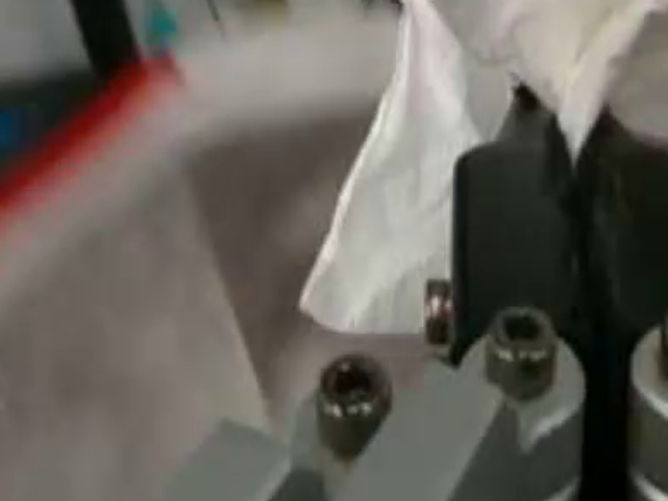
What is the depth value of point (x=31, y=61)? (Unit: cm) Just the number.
100
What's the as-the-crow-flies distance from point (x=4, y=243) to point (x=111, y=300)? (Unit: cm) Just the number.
4
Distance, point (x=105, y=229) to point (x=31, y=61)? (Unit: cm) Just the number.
75
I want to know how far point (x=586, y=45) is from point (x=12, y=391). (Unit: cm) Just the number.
24
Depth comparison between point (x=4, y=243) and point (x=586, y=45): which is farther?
point (x=4, y=243)
